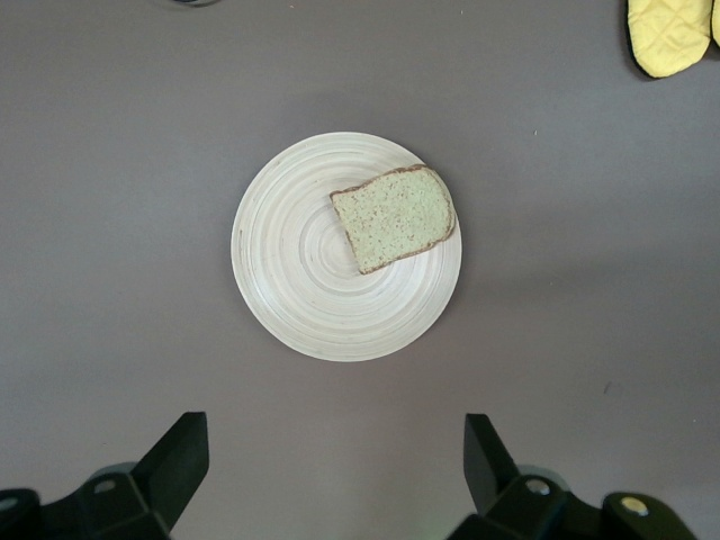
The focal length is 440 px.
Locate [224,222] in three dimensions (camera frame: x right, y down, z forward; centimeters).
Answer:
(-19.5, -7.4, 61.0)

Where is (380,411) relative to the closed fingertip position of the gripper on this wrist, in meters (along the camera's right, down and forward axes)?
(0.036, 0.141, 0.484)

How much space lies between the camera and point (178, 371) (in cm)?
64.6

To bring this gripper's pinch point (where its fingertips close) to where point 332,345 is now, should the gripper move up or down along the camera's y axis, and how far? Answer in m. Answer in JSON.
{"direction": "down", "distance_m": 0.036}

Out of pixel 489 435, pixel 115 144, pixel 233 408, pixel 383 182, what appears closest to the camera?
pixel 489 435

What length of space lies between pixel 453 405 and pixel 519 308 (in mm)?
171

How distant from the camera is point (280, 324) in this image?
1.966 feet

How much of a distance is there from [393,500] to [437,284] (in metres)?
0.353

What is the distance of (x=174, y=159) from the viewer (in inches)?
23.43

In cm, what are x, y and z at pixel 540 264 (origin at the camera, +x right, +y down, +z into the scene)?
(24.6, -1.4, 60.5)

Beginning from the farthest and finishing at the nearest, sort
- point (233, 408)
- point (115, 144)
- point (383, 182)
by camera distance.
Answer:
point (233, 408) → point (115, 144) → point (383, 182)

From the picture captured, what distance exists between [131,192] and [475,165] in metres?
0.476

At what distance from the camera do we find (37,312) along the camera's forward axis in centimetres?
63.6

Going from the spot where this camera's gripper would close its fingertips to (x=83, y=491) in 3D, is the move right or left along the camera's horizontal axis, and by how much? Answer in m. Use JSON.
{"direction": "left", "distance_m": 0.057}

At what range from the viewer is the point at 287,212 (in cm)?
58.5

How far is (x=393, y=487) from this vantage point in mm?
668

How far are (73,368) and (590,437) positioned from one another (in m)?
0.780

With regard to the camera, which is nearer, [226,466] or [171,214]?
[171,214]

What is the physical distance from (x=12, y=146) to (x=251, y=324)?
1.339 ft

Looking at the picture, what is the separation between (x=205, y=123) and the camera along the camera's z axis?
1.922 feet

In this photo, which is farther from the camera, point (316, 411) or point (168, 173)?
point (316, 411)

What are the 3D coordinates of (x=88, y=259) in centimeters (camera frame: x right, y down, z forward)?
(-39.5, -2.2, 62.1)

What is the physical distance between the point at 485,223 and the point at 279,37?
1.205 ft

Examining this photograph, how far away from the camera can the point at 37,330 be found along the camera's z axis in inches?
25.22

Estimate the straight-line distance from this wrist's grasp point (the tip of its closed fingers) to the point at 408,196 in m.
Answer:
0.420

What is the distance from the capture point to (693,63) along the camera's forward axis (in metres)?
0.553

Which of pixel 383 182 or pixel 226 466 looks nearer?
pixel 383 182
